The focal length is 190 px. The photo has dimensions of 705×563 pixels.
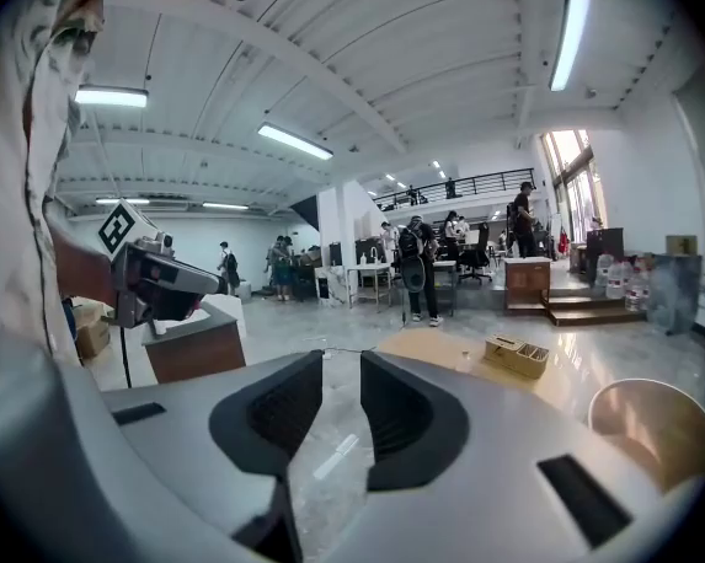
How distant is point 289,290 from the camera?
15.149 feet

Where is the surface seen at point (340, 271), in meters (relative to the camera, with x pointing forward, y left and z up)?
(3.903, 0.258, 0.220)

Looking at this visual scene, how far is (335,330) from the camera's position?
8.685 feet

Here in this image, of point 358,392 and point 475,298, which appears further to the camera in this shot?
point 475,298

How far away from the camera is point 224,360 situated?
2.850 feet

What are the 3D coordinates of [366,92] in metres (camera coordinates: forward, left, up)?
(1.570, -0.192, 2.220)

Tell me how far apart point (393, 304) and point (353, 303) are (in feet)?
2.86

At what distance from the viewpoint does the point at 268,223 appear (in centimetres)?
591.5

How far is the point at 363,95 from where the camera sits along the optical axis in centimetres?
160.9

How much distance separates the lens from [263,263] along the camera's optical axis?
5878 millimetres

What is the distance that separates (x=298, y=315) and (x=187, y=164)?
3.54 m

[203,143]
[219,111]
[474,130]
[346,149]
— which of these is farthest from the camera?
[346,149]

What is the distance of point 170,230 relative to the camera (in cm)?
366.8

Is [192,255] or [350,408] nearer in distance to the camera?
[350,408]

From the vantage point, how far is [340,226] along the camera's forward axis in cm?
396.5

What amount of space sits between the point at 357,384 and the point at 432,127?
11.839ft

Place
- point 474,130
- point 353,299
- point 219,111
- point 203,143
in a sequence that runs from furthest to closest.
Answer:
point 353,299, point 474,130, point 203,143, point 219,111

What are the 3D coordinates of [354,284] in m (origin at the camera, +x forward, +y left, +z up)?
(4.108, -0.056, -0.069)

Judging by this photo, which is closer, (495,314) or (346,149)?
(495,314)

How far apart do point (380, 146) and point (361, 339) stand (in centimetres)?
325.1

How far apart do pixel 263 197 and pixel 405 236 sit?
4.19 meters

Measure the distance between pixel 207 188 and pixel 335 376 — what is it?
4676 mm

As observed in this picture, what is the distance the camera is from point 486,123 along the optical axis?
6.370 feet
